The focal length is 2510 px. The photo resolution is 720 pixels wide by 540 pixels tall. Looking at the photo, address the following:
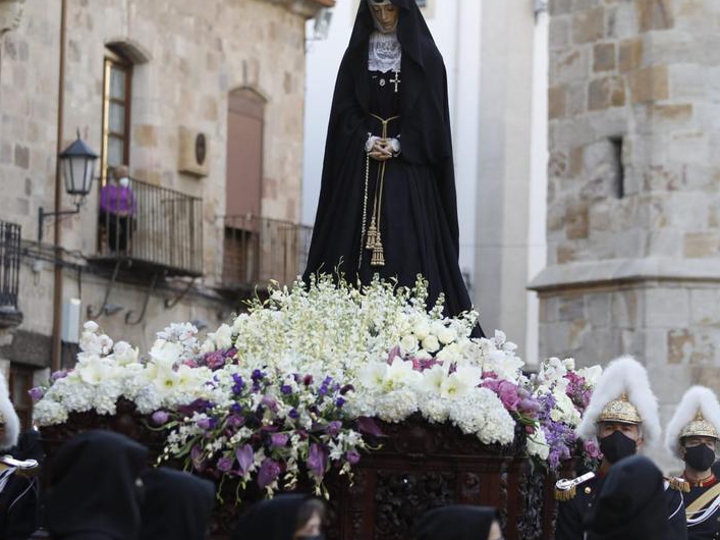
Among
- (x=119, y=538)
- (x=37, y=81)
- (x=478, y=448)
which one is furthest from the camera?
(x=37, y=81)

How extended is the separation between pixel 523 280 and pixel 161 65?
9162 mm

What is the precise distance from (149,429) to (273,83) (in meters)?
23.5

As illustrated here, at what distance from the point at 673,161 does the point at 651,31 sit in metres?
1.13

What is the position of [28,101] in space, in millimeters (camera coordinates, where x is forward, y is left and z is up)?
(27851, 3674, 1866)

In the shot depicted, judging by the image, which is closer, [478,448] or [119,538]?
[119,538]

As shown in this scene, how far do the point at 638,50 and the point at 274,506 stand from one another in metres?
13.5

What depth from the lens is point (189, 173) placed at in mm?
31126

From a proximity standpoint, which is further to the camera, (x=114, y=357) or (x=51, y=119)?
(x=51, y=119)

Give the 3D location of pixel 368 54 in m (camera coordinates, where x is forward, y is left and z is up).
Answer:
(11.32, -0.04, 0.97)

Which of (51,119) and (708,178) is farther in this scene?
(51,119)

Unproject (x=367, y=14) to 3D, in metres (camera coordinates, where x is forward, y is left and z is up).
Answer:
(11.29, -0.03, 1.15)

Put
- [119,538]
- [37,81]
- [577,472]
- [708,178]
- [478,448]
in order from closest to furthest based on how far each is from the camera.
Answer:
[119,538], [478,448], [577,472], [708,178], [37,81]

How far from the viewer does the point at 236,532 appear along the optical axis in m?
8.22

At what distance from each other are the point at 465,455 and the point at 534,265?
2820 cm

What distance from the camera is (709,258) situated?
20736mm

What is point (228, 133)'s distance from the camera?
32.4 metres

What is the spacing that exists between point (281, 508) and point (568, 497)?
327 cm

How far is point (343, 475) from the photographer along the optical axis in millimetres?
9835

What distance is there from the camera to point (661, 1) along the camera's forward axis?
2100 cm

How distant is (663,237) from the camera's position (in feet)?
68.1

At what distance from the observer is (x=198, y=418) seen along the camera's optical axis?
9867 mm

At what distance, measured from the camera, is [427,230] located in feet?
36.8
